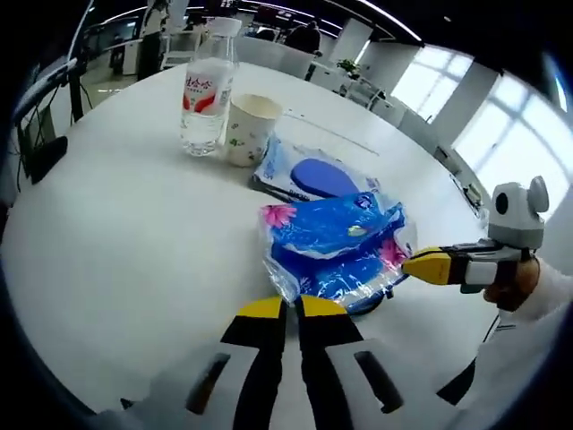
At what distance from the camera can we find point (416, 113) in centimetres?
255.4

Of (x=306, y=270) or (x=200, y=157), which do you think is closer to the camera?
(x=306, y=270)

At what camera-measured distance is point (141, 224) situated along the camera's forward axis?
0.465 feet

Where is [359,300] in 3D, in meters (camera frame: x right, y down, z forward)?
(0.050, 0.065, 0.125)

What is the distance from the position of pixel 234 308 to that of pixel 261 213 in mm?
83

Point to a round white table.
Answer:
[107,233]

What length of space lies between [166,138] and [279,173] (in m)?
0.182

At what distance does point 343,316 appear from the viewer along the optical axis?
83mm

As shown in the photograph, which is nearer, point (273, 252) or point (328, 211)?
point (273, 252)

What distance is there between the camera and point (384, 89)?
11.055ft

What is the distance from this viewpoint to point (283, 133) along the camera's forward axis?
1.091 ft

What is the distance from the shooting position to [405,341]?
16.3cm

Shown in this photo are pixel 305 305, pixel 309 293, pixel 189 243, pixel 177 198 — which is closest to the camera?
pixel 305 305

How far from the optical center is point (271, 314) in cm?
8.7

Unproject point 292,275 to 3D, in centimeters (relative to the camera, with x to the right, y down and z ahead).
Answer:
(0.0, 4.2, 12.5)

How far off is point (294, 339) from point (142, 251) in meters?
0.155

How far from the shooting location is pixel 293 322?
14.4 cm

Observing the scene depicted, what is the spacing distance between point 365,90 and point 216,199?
338.6cm
